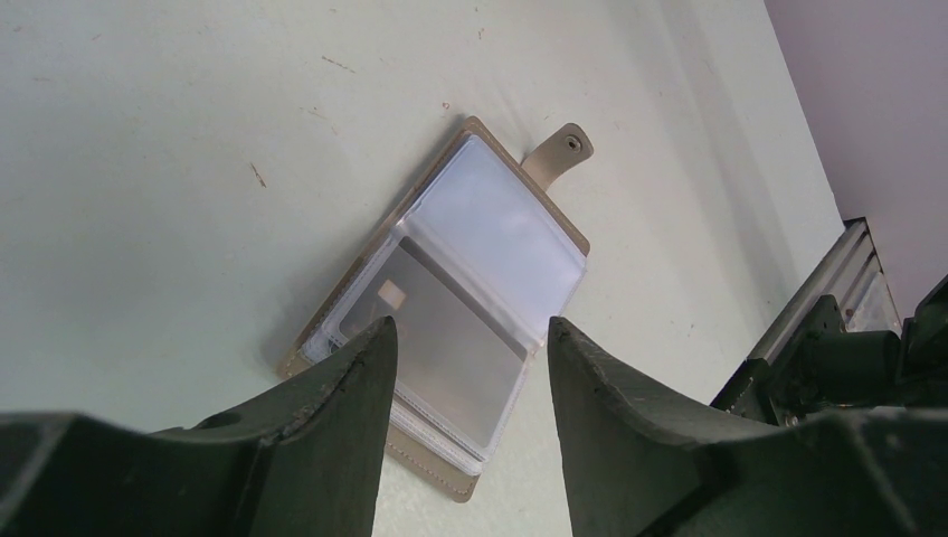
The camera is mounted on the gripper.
the card holder at (x=468, y=267) distance from fingertips:
8.1 cm
